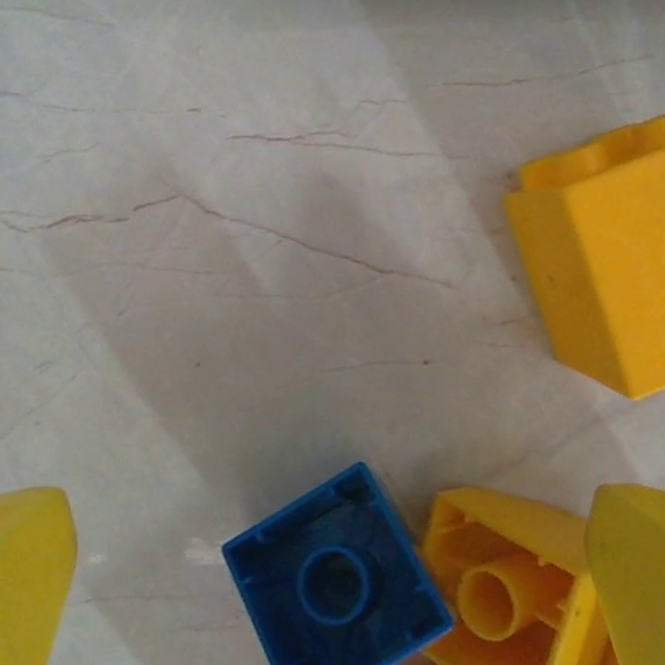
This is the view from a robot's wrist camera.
(1) Distance and direction, both horizontal and vertical, from the gripper's aim to the yellow brick at x=654, y=257?
[1] right: 5.4 cm, up: 2.9 cm
[2] right: 5.4 cm, down: 2.9 cm
[3] left: 5.4 cm, down: 2.9 cm
[4] left: 5.4 cm, up: 2.9 cm
Solution: 1
(2) Distance and direction, both horizontal and vertical, from the gripper's aim to the upturned blue brick at x=338, y=583?
[1] right: 0.2 cm, up: 3.1 cm
[2] right: 0.2 cm, down: 3.1 cm
Solution: 2
(3) Tell me how much farther the gripper must advance to line up with the upturned blue brick at x=338, y=583.
Solution: 1.4 cm.
(4) How far ahead along the tool axis is the yellow brick at x=654, y=257 from the TCP?
[1] 4.1 cm
[2] 6.0 cm
[3] 2.8 cm
Solution: 3
